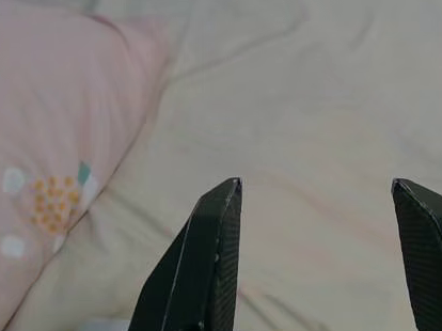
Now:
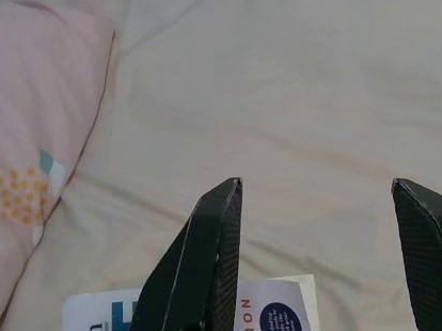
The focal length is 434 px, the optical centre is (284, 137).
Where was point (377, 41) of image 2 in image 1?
[417, 117]
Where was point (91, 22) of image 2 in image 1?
[149, 46]
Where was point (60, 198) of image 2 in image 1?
[87, 210]
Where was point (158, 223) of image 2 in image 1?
hidden
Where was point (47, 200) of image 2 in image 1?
[76, 211]
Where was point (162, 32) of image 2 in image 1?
[213, 67]
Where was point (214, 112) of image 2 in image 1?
[249, 156]
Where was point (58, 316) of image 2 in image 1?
out of view
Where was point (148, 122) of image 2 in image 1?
[185, 152]
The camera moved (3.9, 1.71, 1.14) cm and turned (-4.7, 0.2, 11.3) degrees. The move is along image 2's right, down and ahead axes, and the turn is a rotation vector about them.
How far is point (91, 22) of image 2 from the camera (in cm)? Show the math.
Match in image 1: (149, 46)
Lens distortion: small
Without the rotation = (149, 46) rotated by (4.7, -0.2, -11.3) degrees = (126, 37)
Disparity in x = 126 − 91 = 35 px
Pixels from centre = 126 − 284 = -158 px
Depth = (focal length × move right − pixels from centre × move ahead) / disparity = (434 × 3.9 − (-158) × 1.14) / 35 = (1692.6 − (-180.12)) / 35 = 1872.72 / 35 = 53.5 cm
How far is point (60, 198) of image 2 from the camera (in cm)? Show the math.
Match in image 1: (87, 210)
Lens distortion: small
Without the rotation = (87, 210) rotated by (4.7, -0.2, -11.3) degrees = (102, 211)
Disparity in x = 102 − 60 = 42 px
Pixels from centre = 102 − 284 = -182 px
Depth = (focal length × move right − pixels from centre × move ahead) / disparity = (434 × 3.9 − (-182) × 1.14) / 42 = (1692.6 − (-207.48)) / 42 = 1900.08 / 42 = 45.2 cm
